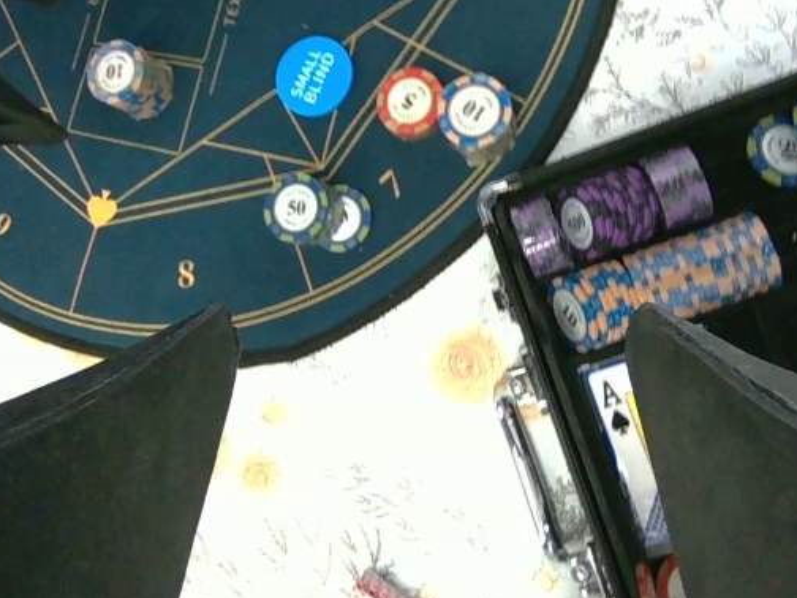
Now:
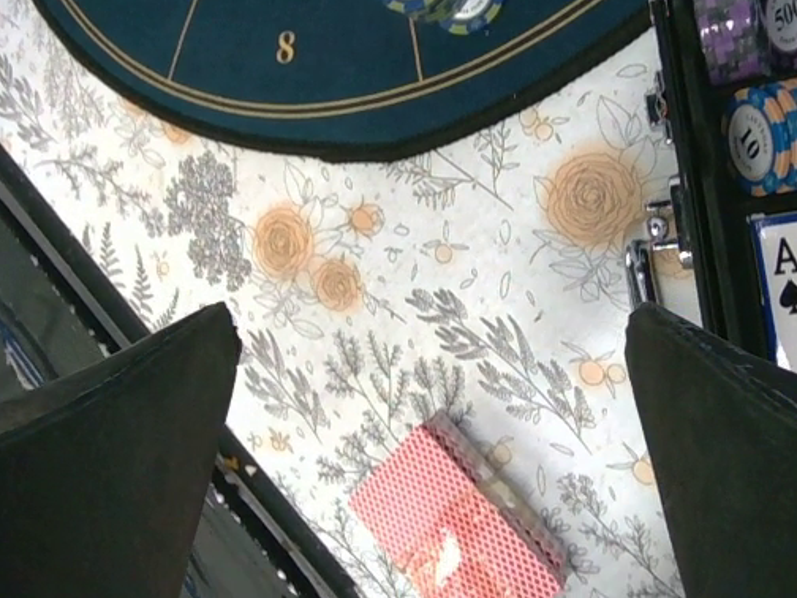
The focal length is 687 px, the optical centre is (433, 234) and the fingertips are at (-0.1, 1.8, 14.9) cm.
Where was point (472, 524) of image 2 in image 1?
out of view
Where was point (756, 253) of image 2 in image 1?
[589, 394]
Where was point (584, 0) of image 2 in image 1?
[432, 219]
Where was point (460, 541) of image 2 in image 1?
out of view
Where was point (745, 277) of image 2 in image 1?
[585, 413]
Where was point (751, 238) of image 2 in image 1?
[584, 383]
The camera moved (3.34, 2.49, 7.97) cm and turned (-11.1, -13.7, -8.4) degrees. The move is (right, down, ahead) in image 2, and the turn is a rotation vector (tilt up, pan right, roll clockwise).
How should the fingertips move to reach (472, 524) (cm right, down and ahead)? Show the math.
In image 1: out of view, so can't triangulate
Estimated depth: about 30.8 cm
Right of the camera = (x - centre x) * depth / focal length = (472 - 433) * 30.8 / 687 = 1.7 cm
Down from the camera = (y - centre y) * depth / focal length = (524 - 234) * 30.8 / 687 = 13.0 cm
From the fingertips = (right, down, depth) - fingertips = (1.7, 13.0, 30.8) - (-0.1, 1.8, 14.9) = (1.8, 11.2, 15.9) cm
Would the fingertips close on that exact spot? no
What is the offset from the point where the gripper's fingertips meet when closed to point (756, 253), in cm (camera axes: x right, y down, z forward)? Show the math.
In image 1: (589, 394)
Lens distortion: small
Without the rotation = (589, 394) rotated by (11.1, 13.7, 8.4) degrees = (750, 300)
Shift in y = 300 - 253 = 47 px
Pixels from centre = 300 - 234 = 66 px
Depth = (focal length * move down - pixels from centre * move ahead) / shift = (687 * 2.49 - 66 * 7.97) / 47 = (1710.63 - 526.02) / 47 = 1184.61 / 47 = 25.2 cm
Right of the camera = (x - centre x) * depth / focal length = (756 - 433) * 25.2 / 687 = 11.8 cm
Down from the camera = (y - centre y) * depth / focal length = (253 - 234) * 25.2 / 687 = 0.7 cm
From the fingertips = (right, down, depth) - fingertips = (11.8, 0.7, 25.2) - (-0.1, 1.8, 14.9) = (11.9, -1.1, 10.3) cm
Would the fingertips close on that exact spot? no
